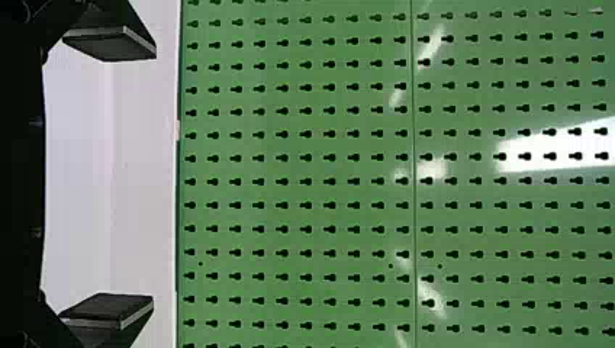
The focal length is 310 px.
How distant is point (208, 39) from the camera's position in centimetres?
67.8

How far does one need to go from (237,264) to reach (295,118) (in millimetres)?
332

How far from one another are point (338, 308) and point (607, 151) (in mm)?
624

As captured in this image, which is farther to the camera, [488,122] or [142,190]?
[488,122]

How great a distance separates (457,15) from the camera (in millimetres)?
645

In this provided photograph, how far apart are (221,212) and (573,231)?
2.370 ft

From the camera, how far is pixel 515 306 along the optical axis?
24.44 inches

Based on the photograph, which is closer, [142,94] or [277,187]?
[142,94]

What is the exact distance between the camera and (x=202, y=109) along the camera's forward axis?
0.674 metres

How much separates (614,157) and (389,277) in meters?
0.508

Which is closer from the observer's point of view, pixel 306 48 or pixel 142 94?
pixel 142 94

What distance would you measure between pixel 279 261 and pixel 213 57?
460 millimetres

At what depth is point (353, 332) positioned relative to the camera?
63.8cm

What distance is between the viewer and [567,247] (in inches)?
24.39

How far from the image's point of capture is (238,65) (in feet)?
2.243

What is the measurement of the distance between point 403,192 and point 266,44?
42.8 cm

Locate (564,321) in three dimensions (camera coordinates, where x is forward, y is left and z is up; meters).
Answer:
(0.614, -0.511, -0.287)

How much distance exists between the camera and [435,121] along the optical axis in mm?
643

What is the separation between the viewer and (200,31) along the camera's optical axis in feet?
2.230

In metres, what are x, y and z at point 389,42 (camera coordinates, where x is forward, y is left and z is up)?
(0.652, -0.173, 0.279)

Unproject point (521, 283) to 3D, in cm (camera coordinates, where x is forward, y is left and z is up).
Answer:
(62.2, -43.1, -21.5)
